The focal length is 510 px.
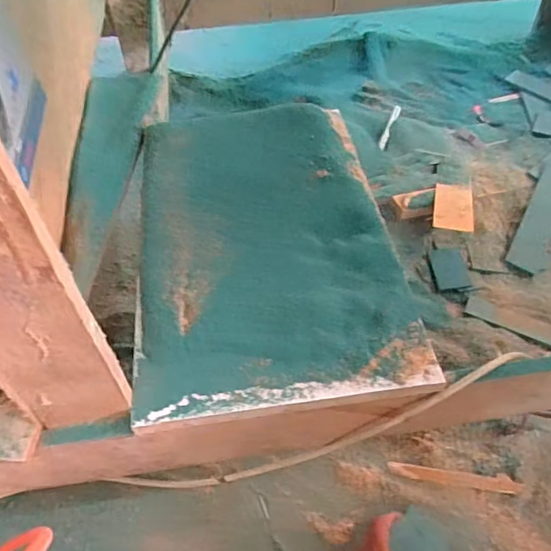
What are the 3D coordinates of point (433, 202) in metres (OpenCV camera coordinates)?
(0.248, -0.113, 0.790)

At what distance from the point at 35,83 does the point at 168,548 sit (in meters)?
0.504

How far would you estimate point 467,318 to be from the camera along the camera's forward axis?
70.0cm

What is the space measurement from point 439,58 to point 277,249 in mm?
851

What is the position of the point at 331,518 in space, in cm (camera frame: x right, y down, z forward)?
(6.5, 28.0, 58.1)

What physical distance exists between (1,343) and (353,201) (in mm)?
388

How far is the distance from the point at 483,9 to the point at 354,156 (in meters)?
0.933

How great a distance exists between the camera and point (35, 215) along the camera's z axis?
284mm

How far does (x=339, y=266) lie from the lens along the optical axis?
21.30 inches

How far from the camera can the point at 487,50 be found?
1201 millimetres

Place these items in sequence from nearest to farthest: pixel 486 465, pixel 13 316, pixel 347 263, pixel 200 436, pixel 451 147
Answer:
pixel 13 316 < pixel 200 436 < pixel 347 263 < pixel 486 465 < pixel 451 147

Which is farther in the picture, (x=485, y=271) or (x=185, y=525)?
(x=485, y=271)

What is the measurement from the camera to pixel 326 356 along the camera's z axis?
478mm

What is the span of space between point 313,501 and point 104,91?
2.169ft

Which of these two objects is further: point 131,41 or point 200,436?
point 131,41

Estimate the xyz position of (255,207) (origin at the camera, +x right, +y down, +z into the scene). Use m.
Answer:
(-0.023, -0.080, 0.592)

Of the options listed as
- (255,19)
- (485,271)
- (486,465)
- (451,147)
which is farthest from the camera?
(255,19)

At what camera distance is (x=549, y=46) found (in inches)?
48.49

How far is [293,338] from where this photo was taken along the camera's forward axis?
1.614 feet

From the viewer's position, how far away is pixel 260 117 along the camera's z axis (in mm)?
680

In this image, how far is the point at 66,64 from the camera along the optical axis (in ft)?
2.242

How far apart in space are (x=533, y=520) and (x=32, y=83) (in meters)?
0.701

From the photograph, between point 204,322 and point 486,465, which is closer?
point 204,322
